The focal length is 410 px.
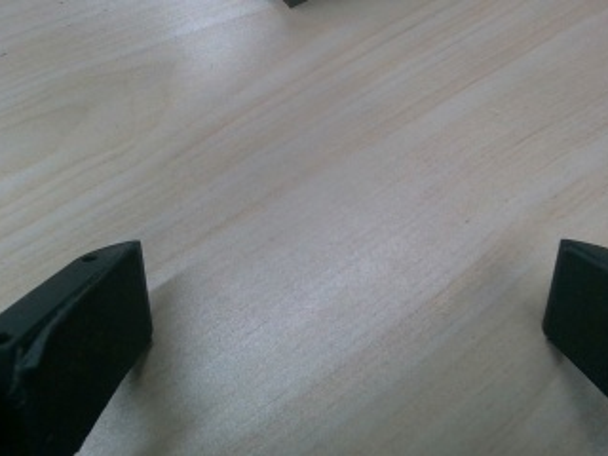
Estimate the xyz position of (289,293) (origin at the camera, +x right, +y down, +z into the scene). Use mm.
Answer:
(-4, 16, 104)

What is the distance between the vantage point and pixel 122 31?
14.6 centimetres

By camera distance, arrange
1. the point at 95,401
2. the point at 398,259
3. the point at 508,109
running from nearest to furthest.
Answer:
1. the point at 95,401
2. the point at 398,259
3. the point at 508,109

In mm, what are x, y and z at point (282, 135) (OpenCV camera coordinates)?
(-7, -28, 125)

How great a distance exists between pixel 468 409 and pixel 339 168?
0.070 meters

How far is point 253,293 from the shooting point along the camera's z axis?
0.340 feet

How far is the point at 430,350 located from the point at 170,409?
0.201 ft

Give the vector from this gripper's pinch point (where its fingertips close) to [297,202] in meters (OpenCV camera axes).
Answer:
(-0.012, -0.015, 0.001)

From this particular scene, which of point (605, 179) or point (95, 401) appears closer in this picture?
point (95, 401)

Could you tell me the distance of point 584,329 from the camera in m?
0.076

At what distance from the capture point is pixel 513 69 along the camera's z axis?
0.450 feet

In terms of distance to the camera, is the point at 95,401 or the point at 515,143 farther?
the point at 515,143

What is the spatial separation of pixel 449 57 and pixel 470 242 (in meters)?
0.069

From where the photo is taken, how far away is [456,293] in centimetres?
10.3

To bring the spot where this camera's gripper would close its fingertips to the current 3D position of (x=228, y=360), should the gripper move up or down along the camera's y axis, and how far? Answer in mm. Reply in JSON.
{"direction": "down", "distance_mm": 23}

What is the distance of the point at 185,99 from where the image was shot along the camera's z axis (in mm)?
132

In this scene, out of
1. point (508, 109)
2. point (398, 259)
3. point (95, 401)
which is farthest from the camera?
point (508, 109)

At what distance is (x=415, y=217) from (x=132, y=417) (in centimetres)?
8.5

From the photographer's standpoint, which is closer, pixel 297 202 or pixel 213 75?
pixel 297 202

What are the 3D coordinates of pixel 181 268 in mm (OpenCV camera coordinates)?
(-32, 11, 107)

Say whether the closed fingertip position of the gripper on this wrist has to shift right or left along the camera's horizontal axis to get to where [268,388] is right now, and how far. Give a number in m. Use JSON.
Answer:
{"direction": "left", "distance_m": 0.018}

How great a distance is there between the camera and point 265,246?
10.9 cm

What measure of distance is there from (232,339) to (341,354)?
26 millimetres

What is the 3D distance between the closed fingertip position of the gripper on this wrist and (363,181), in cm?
2.2

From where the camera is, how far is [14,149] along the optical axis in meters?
0.124

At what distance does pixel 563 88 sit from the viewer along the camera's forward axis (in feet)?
0.438

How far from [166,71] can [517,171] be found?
11.5cm
